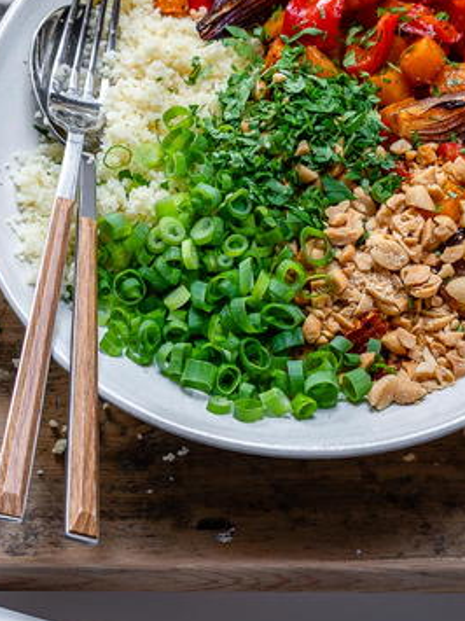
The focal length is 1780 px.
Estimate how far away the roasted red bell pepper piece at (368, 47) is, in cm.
74.8
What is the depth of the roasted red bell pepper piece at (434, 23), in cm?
74.8
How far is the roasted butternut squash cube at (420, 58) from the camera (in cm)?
74.0
